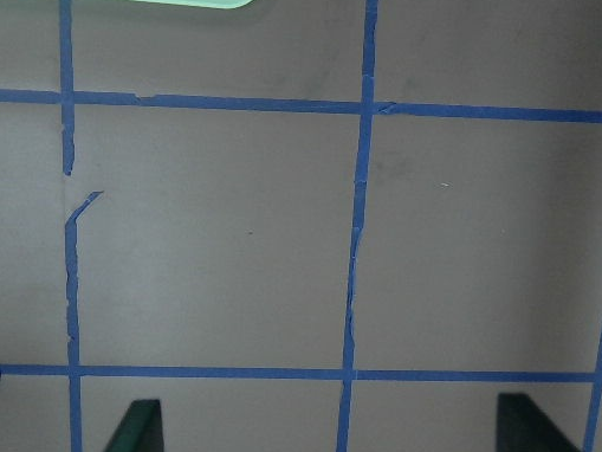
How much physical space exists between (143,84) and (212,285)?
0.177 meters

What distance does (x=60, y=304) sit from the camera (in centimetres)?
46.8

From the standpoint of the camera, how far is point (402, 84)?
1.480 feet

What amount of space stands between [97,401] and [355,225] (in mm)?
277

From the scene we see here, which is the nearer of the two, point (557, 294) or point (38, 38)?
point (38, 38)

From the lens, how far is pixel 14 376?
1.567 ft

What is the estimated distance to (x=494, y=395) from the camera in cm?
51.4

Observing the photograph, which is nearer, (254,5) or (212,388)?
(254,5)

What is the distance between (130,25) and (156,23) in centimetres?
2.1

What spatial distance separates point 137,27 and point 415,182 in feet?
0.853

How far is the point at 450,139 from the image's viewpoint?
1.519 feet

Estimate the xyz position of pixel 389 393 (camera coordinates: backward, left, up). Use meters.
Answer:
(-0.506, -0.080, -0.152)

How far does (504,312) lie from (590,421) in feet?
0.466

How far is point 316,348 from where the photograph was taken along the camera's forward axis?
19.37 inches

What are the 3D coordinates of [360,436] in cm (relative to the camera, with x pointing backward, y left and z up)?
(-51.2, -5.4, -19.3)

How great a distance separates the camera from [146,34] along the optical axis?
429mm

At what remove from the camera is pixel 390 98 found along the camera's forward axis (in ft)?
1.486

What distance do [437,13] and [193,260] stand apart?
0.939ft

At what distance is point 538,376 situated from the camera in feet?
1.684

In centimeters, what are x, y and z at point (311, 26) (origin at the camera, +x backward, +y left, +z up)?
(-43.7, -0.9, 16.0)

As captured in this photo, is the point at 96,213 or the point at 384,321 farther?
the point at 384,321
